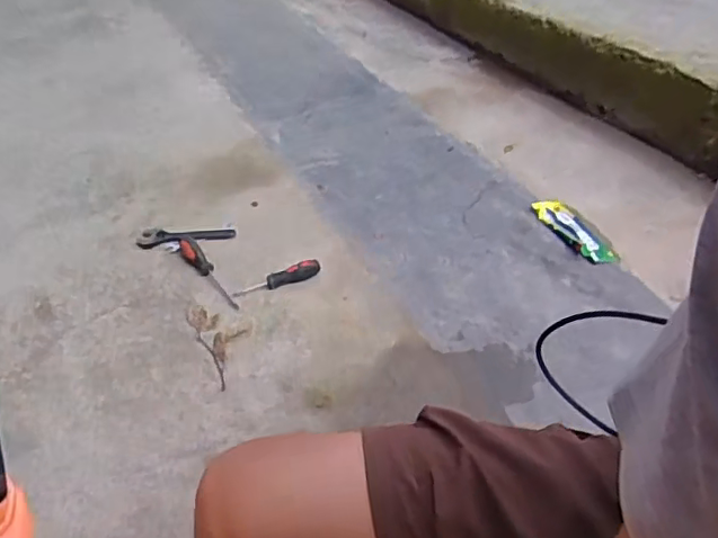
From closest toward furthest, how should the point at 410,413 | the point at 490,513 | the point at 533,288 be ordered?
1. the point at 490,513
2. the point at 410,413
3. the point at 533,288

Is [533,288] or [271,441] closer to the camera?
[271,441]

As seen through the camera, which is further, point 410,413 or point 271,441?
point 410,413

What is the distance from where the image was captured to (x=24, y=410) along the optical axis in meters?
1.02

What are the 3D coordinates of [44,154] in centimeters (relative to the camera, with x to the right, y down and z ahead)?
(-80.0, -29.1, 164.4)

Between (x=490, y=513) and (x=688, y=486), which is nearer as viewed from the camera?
(x=688, y=486)

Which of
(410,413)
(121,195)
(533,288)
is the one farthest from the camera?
(121,195)

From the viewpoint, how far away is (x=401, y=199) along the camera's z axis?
146.8 centimetres

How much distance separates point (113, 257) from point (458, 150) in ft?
2.83

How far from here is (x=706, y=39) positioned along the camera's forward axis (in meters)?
1.57

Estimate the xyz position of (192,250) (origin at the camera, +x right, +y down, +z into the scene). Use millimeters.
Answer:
(-341, -38, 1318)

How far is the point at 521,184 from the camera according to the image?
1515 mm

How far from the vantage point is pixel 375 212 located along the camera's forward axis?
4.760 feet

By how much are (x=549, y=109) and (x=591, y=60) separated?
0.16 m

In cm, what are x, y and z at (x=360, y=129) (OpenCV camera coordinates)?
(0.3, -36.5, 169.3)

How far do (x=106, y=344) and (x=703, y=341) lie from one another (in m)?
1.07

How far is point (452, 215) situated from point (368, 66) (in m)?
0.78

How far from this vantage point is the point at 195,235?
134.3cm

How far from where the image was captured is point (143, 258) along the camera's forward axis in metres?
1.32

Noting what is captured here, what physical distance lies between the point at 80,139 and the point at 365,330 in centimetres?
100.1

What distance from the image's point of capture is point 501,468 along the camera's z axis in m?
0.46

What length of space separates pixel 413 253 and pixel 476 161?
0.39 meters

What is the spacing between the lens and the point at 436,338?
115.9 centimetres
